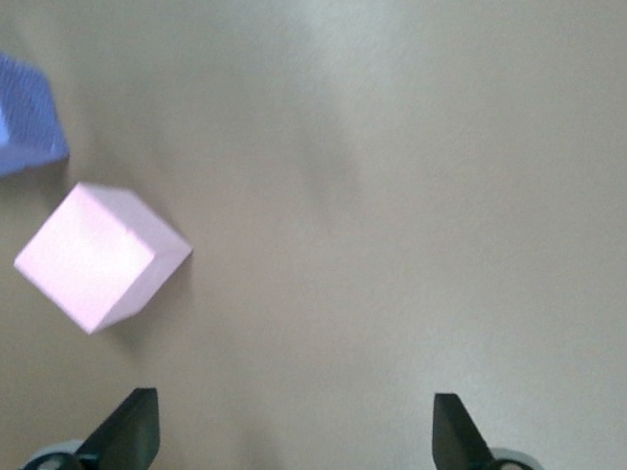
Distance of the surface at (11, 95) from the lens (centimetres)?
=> 28.2
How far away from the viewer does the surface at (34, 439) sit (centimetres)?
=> 33.6
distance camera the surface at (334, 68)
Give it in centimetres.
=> 31.0
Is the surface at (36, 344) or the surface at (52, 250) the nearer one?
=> surface at (52, 250)
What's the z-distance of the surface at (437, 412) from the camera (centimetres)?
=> 14.3
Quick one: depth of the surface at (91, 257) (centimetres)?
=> 26.2
